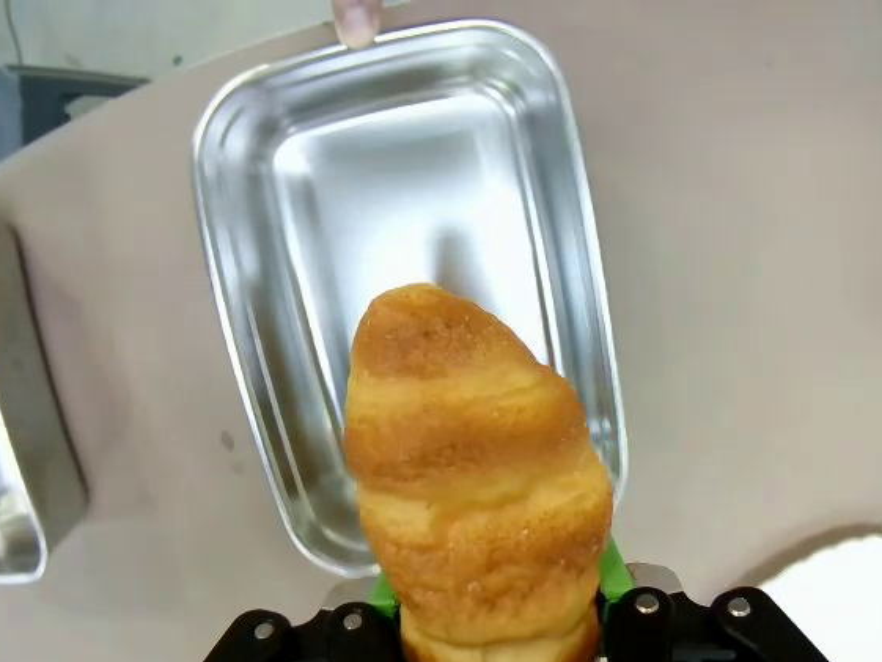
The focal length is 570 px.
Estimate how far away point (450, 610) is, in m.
0.10
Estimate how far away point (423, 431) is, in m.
0.10
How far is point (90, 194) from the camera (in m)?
0.21
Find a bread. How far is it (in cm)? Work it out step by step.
Pixel: (477, 467)
Edge pixels: (371, 545), (604, 471)
Apparent size = √((604 − 371)² + (545 − 471)²) = 244 px
Real size ≈ 4.7 cm
Distance = focal length × real size / apparent size = 570 × 4.7 / 244 = 11.0 cm
